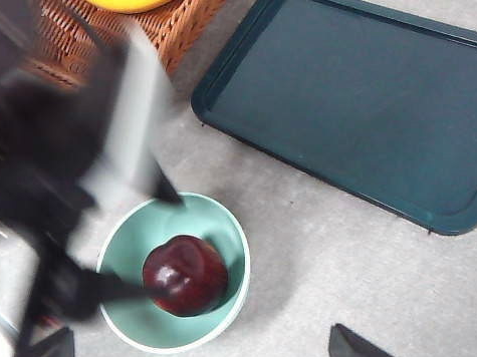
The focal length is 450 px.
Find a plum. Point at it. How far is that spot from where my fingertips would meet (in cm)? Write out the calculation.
Where the fingertips would meet: at (205, 339), depth ≈ 12.3 cm
Plum: at (185, 276), depth ≈ 31.8 cm
Ahead = object depth - fingertip depth = 31.8 - 12.3 = 19.5 cm
Right of the fingertips ≈ -1.3 cm
Down from the fingertips ≈ 0.2 cm
Distance = √(ahead² + right² + down²) = √(19.5² + (-1.3)² + 0.2²) = 19.5 cm
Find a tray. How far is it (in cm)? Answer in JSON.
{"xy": [375, 103], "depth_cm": 37.4}
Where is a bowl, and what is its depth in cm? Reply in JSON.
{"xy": [126, 324], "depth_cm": 33.9}
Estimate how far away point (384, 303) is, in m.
0.33
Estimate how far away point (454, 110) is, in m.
0.35
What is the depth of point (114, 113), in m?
0.17
